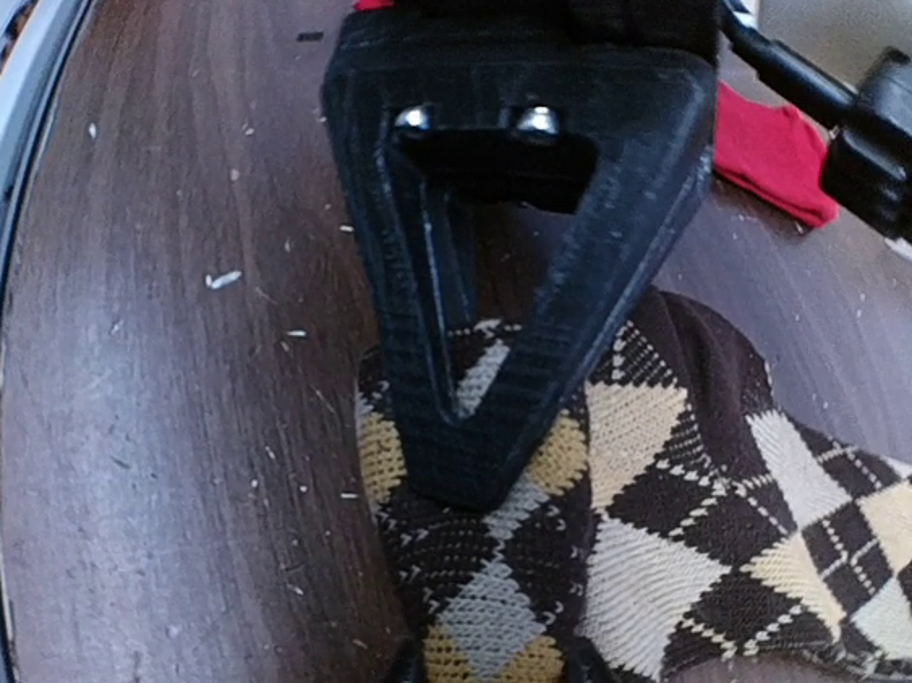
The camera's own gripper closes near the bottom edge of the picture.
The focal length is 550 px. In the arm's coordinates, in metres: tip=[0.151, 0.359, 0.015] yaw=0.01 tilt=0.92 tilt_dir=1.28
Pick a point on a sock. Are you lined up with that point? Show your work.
Sock: pixel (770, 152)
Where the gripper would land if lowered straight down: (497, 663)
Offset right in the image ≈ 0.142 m
Offset up in the image ≈ 0.197 m
Image right, in the arm's axes = (cos(yaw), sin(yaw)) = (cos(0.01), sin(0.01)) = (1.000, 0.010)
Image up, in the arm's axes = (-sin(yaw), cos(yaw)) = (-0.010, 1.000)
Move = offset right * image right + offset up * image up = 0.142 * (1.000, 0.010) + 0.197 * (-0.010, 1.000) = (0.140, 0.198) m
Target = tip + move = (0.151, 0.359) + (0.140, 0.198) = (0.291, 0.557) m
Distance to move = sqrt(0.140^2 + 0.198^2) = 0.242 m
Lined up (within 0.02 m)? 0.242 >= 0.02, so no
